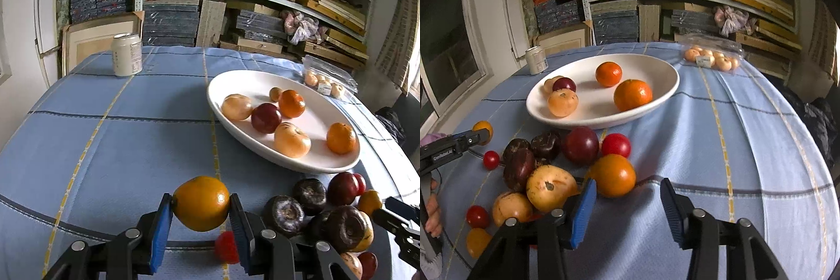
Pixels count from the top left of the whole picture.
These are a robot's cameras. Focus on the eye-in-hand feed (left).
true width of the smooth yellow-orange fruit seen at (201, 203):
3.7 centimeters.
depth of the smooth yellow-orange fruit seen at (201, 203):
10.8 centimeters.
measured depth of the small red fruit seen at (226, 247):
12.4 centimeters.
